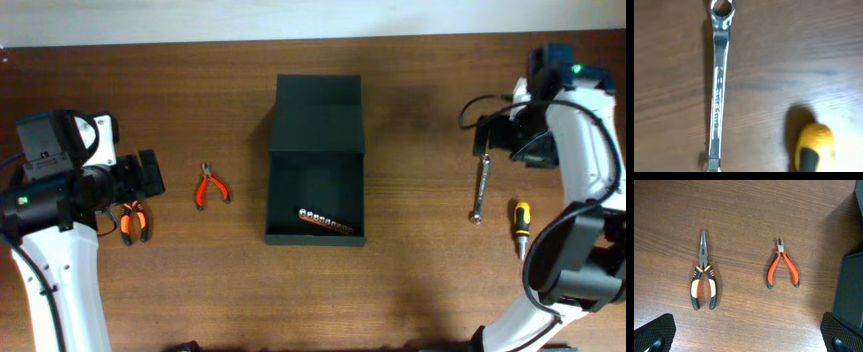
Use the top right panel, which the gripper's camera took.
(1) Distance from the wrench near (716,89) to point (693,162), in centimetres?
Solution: 7.9 cm.
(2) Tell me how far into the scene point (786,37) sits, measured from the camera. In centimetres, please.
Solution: 20.0 cm.
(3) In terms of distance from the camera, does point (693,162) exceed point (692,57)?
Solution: Yes.
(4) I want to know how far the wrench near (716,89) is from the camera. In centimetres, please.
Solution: 20.3 cm.
